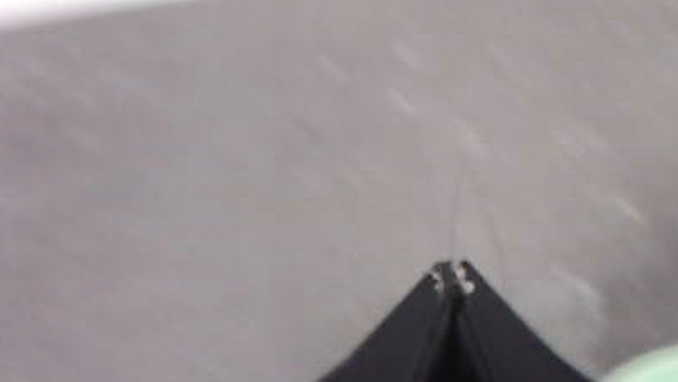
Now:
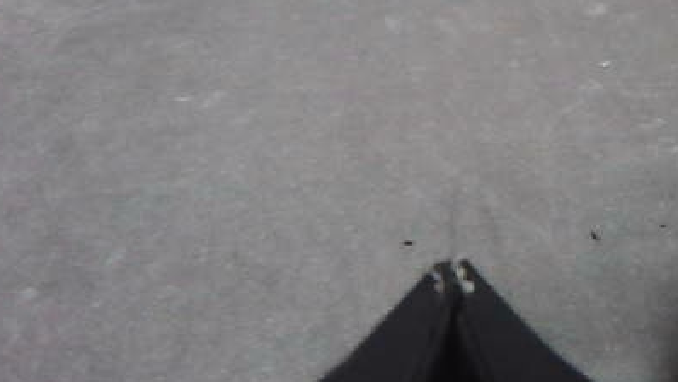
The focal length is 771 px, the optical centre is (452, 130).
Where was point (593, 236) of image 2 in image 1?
hidden
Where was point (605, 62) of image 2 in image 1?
[482, 202]
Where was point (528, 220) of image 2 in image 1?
hidden
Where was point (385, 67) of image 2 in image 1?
[304, 226]
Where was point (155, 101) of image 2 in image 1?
[112, 284]
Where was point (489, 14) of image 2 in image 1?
[386, 159]
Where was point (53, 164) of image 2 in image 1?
[36, 360]
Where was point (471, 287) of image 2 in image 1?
on the gripper
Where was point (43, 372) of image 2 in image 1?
out of view
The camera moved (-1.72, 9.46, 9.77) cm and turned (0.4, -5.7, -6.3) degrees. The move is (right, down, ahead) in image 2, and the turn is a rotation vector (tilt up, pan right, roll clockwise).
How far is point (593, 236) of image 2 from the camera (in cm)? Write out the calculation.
Same point in image 1: hidden, so can't triangulate
Estimated depth ~ 31.0 cm
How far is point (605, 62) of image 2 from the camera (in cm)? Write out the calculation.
Same point in image 1: (482, 202)
Lens distortion: small
With the camera's turn undone = (482, 202) rotated by (-0.4, 5.7, 6.3) degrees = (551, 215)
Disparity in y = 215 - 62 = 153 px
Pixels from centre = 215 - 130 = 85 px
Depth = (focal length * move down - pixels from centre * move ahead) / disparity = (771 * 9.46 - 85 * 9.77) / 153 = (7293.66 - 830.45) / 153 = 6463.21 / 153 = 42.2 cm
